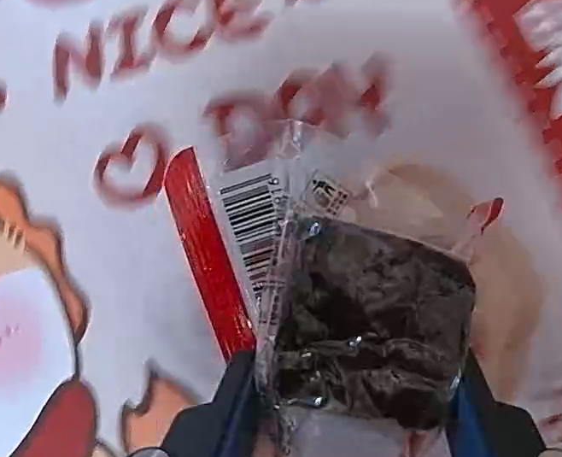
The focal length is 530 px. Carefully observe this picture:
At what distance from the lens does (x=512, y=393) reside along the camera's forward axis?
155 millimetres

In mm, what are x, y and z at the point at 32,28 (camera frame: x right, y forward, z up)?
(-109, 197, 84)

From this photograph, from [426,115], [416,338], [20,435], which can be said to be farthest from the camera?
[426,115]

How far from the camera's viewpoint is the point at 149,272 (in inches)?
6.63

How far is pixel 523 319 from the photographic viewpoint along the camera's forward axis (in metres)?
0.161

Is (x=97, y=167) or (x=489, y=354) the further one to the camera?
(x=97, y=167)

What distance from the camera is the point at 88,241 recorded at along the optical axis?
0.563ft

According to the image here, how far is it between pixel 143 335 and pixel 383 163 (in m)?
0.098

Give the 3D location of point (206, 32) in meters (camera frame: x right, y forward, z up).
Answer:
(-0.030, 0.193, 0.075)

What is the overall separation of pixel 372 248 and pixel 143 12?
15.4 cm

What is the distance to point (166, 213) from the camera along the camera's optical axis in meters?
0.174

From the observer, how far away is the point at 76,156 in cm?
18.0

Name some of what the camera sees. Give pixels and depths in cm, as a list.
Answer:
- printed tablecloth [143,30]: 19.4 cm
- dark snack [374,312]: 9.4 cm

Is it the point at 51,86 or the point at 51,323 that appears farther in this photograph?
the point at 51,86

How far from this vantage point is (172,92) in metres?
0.186

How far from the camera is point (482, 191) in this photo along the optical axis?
17.4cm

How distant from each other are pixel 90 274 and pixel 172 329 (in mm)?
34

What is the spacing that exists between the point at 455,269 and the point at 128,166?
0.123 metres
